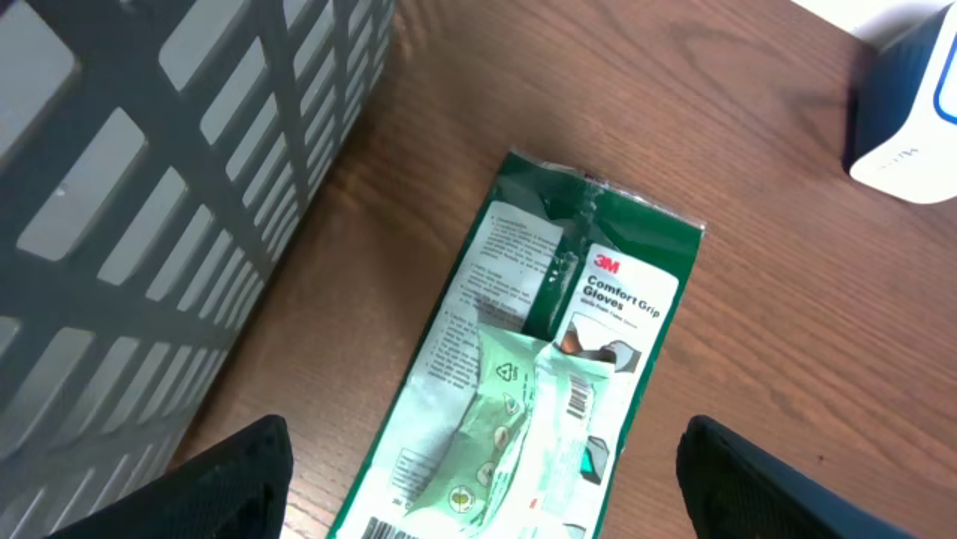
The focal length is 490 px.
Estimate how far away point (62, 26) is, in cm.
6.0
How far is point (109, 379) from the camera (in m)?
0.117
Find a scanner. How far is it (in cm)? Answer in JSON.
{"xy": [912, 122], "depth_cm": 34.0}
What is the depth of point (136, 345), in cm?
12.3
